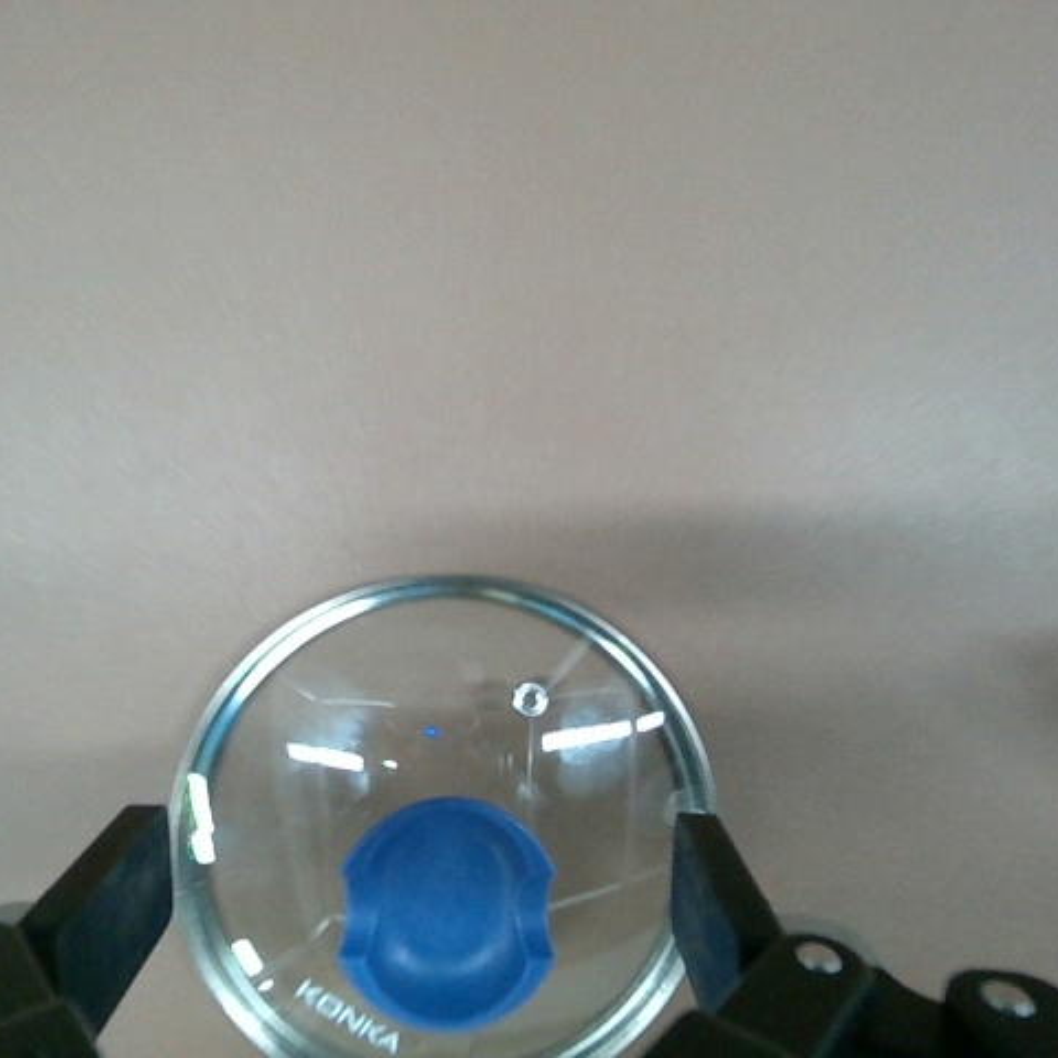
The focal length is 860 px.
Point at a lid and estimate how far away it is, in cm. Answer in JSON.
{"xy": [437, 818], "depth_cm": 22.3}
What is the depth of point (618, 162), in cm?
28.0
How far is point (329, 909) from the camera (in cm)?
27.5
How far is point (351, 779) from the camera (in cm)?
27.5
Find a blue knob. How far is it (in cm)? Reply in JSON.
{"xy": [444, 913], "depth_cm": 22.1}
